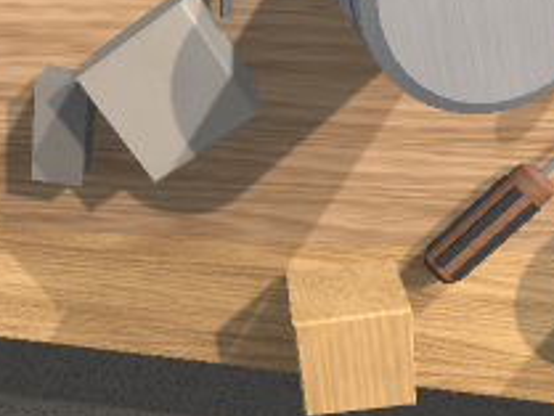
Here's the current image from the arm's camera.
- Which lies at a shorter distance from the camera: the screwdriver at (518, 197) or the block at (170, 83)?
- The nearer one is the block.
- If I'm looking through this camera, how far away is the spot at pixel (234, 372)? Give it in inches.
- 47.8 in.
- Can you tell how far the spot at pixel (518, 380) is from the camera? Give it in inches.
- Close to 15.7 in.
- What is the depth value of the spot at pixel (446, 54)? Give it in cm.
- That's 21.2 cm.
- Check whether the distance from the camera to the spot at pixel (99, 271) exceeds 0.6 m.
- no
